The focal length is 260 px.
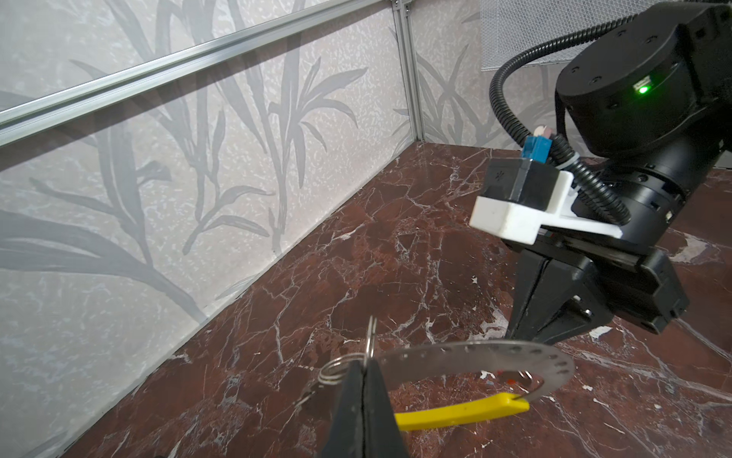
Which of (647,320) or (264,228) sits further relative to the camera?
(264,228)

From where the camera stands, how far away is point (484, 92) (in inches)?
27.88

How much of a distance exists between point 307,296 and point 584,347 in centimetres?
42.5

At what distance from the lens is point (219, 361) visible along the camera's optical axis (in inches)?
17.76

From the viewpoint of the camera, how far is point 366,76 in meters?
0.709

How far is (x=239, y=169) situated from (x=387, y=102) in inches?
19.01

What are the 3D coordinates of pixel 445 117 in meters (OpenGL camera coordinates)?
(0.259, 0.330, -0.821)

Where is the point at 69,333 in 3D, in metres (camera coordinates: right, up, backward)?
(-0.475, -0.158, -0.412)

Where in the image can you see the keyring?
[475,354]

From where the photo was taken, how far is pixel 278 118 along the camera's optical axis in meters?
0.569

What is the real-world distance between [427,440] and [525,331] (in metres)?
0.191

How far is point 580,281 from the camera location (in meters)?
0.173

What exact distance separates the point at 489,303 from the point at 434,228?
7.38 inches

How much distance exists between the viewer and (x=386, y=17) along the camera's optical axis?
2.307 ft

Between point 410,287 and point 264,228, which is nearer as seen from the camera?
point 410,287

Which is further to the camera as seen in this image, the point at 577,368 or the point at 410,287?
the point at 410,287

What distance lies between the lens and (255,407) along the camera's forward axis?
1.231ft

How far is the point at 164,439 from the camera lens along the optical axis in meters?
0.380
